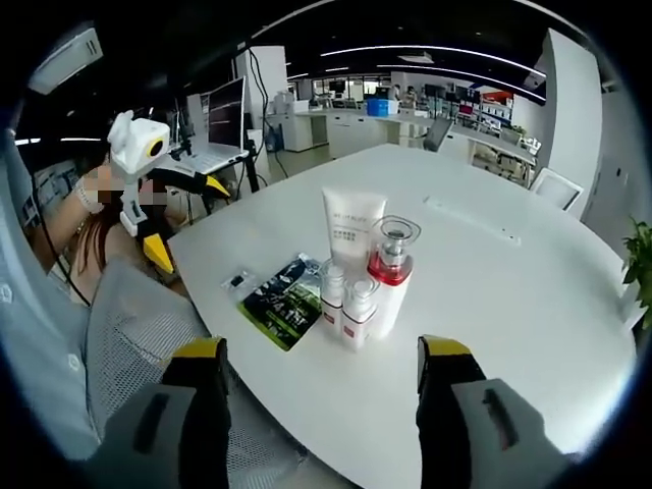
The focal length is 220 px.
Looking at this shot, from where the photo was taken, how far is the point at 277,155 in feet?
11.350

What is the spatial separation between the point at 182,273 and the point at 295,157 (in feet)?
10.658

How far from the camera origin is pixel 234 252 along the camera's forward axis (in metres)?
0.418

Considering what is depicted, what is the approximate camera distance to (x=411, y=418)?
0.546ft

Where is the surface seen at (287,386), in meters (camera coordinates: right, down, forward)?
(-0.043, 0.170, 0.213)

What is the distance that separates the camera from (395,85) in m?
4.297

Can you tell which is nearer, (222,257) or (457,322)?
(457,322)

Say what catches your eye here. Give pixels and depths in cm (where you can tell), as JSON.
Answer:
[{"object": "red-banded bottle", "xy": [391, 269], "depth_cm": 18.4}, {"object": "mesh chair", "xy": [144, 337]}, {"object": "tube", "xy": [351, 227], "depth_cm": 20.1}]

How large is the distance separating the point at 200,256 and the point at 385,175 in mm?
608

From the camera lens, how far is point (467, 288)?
30.1cm

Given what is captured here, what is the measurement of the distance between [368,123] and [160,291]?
2.815 m

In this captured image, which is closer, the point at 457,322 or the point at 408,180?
the point at 457,322

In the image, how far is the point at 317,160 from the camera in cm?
308.0

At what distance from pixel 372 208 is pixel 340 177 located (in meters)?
0.530

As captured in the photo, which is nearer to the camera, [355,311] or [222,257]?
[355,311]

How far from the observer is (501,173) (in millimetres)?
2693

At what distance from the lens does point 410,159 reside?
0.839 m

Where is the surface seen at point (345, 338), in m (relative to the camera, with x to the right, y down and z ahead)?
(0.026, 0.111, 0.234)
